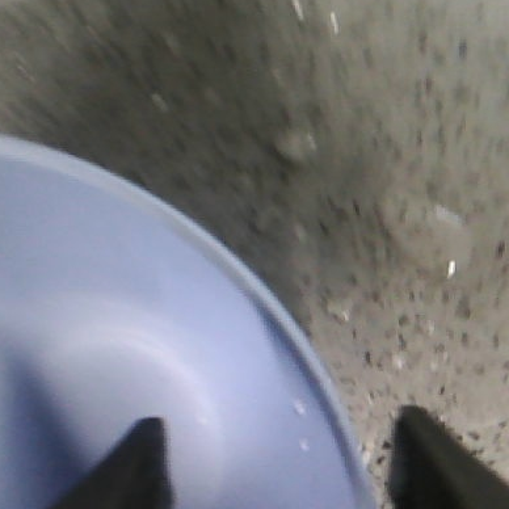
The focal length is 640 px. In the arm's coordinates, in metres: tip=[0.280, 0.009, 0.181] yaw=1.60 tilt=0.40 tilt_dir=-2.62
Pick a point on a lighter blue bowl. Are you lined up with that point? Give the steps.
Lighter blue bowl: pixel (43, 306)
Where the gripper would land: (291, 453)
Gap right in the picture ≈ -0.071 m
Gap up in the picture ≈ 0.028 m
Picture right, in the arm's axes = (cos(yaw), sin(yaw)) = (cos(1.60), sin(1.60)) = (-0.029, 1.000)
Picture up, in the arm's axes = (-sin(yaw), cos(yaw)) = (-1.000, -0.029)
Move = gap right · picture right + gap up · picture up = -0.071 · (-0.029, 1.000) + 0.028 · (-1.000, -0.029) = (-0.026, -0.072) m
New position = tip + move = (0.280, 0.009) + (-0.026, -0.072) = (0.254, -0.063) m
Length of the move = √((-0.026)² + (-0.072)²) = 0.077 m
Lined up (within 0.02 m)? 0.077 ≥ 0.02, so no
